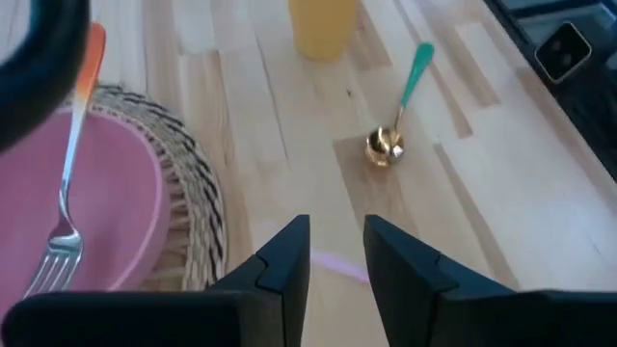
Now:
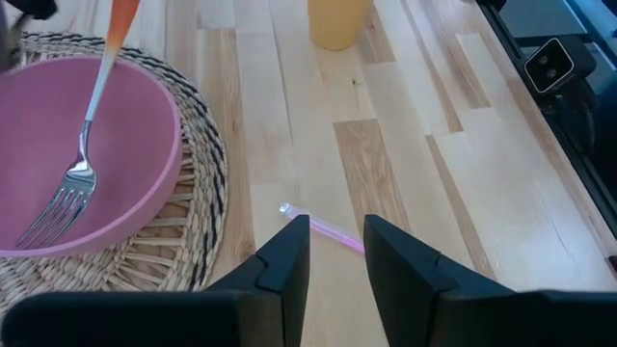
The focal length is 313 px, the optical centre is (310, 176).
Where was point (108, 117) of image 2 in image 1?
[90, 167]
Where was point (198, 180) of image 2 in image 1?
[193, 223]
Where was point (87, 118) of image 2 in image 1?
[64, 177]
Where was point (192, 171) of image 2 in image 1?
[186, 213]
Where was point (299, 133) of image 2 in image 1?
[296, 158]
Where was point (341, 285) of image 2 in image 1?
[357, 325]
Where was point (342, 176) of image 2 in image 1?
[347, 201]
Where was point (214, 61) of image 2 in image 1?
[199, 88]
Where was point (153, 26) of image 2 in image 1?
[132, 57]
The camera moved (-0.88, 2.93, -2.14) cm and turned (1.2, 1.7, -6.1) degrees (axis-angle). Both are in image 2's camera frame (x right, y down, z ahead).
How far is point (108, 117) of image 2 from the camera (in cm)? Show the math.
Same point in image 1: (90, 167)
Lens distortion: small
With the camera's turn undone = (90, 167) rotated by (-1.2, -1.7, 6.1) degrees = (78, 149)
Disparity in y = 149 - 117 = 32 px
Pixels from centre = 149 - 176 = -27 px
Depth = (focal length * move down - pixels from centre * move ahead) / disparity = (313 * 2.93 - (-27) * (-2.14)) / 32 = (917.09 - 57.78) / 32 = 859.31 / 32 = 26.9 cm
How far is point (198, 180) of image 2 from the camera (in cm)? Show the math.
Same point in image 1: (193, 223)
Lens distortion: small
With the camera's turn undone = (193, 223) rotated by (-1.2, -1.7, 6.1) degrees = (177, 217)
Disparity in y = 217 - 180 = 37 px
Pixels from centre = 217 - 176 = 41 px
Depth = (focal length * move down - pixels from centre * move ahead) / disparity = (313 * 2.93 - 41 * (-2.14)) / 37 = (917.09 - (-87.74)) / 37 = 1004.83 / 37 = 27.2 cm
